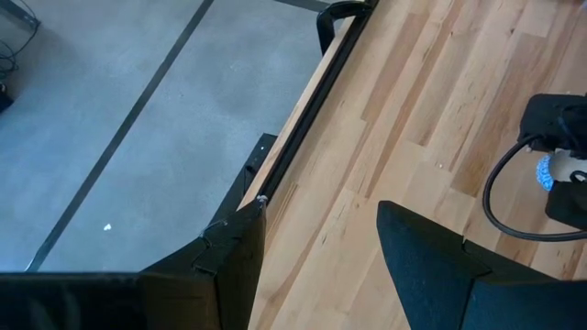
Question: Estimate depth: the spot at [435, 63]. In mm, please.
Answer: 498

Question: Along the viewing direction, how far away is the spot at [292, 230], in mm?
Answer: 471

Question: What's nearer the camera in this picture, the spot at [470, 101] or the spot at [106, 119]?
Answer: spot at [470, 101]

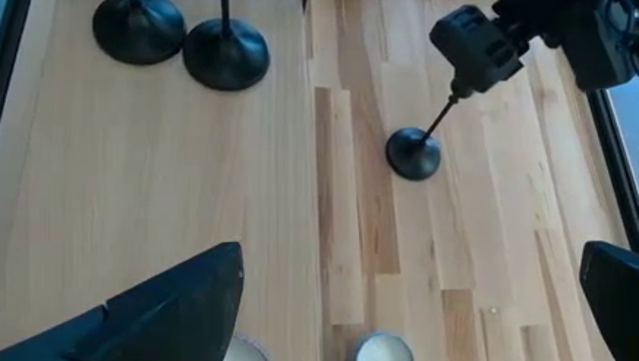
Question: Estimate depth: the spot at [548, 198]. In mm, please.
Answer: 584

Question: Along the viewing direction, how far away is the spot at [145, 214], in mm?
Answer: 348

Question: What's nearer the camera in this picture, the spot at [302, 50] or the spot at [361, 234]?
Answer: spot at [302, 50]

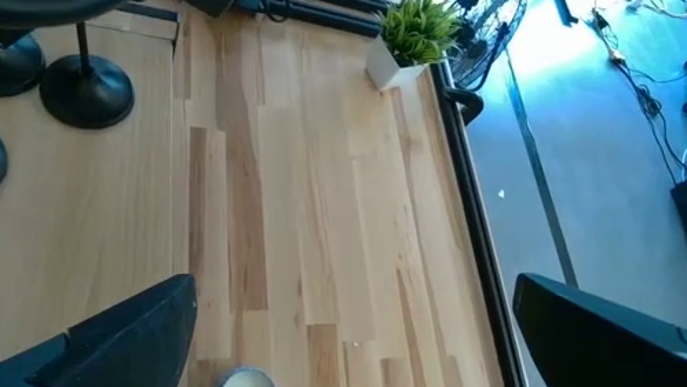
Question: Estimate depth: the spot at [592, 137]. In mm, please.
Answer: 2592

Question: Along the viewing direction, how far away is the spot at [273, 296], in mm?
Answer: 510

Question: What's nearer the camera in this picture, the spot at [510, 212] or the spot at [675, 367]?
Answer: spot at [675, 367]

